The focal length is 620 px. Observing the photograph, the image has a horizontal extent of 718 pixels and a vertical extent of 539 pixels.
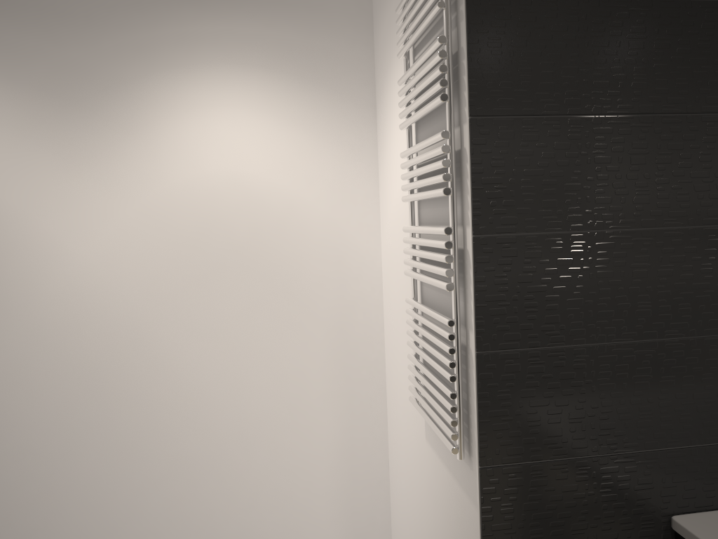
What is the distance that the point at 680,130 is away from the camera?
60.7 inches

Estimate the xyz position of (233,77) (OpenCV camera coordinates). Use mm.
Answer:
(-511, -699, 2536)

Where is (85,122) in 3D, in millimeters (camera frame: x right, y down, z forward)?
(-1081, -500, 2459)

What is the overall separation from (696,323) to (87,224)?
2157 mm

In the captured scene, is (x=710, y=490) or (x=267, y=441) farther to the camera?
(x=267, y=441)

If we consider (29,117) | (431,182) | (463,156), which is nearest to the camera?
(463,156)

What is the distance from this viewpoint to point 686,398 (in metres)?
1.57

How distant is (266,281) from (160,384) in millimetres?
600

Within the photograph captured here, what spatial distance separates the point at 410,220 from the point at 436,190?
40cm

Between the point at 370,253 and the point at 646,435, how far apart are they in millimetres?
1355

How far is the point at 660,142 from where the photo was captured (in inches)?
60.5

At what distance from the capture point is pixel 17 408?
2.47 metres

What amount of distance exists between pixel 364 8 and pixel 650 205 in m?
1.56

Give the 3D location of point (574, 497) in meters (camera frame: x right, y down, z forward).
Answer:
(0.53, 0.61, 1.54)

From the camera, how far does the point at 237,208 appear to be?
256 centimetres

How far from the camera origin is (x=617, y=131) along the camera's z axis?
152cm

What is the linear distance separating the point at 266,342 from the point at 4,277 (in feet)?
3.47

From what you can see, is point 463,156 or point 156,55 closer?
point 463,156

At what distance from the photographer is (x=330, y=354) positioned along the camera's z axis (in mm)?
2642

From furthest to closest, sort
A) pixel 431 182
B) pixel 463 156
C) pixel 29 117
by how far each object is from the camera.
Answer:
pixel 29 117 > pixel 431 182 > pixel 463 156

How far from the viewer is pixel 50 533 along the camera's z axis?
98.6 inches

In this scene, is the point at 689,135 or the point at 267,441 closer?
the point at 689,135

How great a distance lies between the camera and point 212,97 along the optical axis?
2527 millimetres
